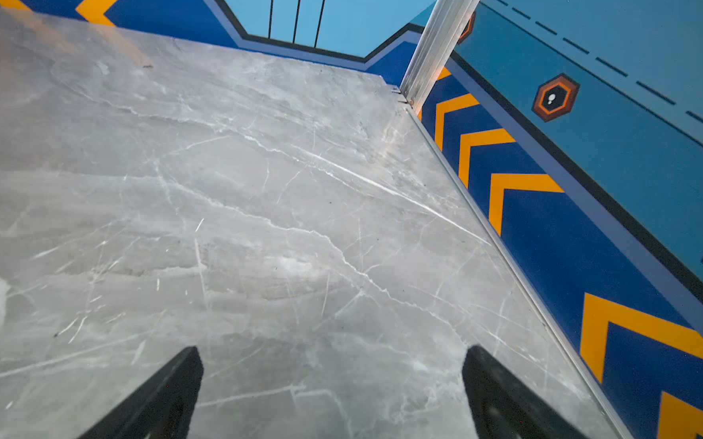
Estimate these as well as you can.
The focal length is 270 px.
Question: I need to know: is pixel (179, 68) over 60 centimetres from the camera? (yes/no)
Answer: No

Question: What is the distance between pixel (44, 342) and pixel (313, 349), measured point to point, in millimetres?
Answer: 143 millimetres

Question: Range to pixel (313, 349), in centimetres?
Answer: 17.4 centimetres

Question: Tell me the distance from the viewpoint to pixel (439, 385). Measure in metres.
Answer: 0.190 metres

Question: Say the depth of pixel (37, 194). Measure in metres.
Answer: 0.167 metres

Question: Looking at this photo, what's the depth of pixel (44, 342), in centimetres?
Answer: 12.9 centimetres

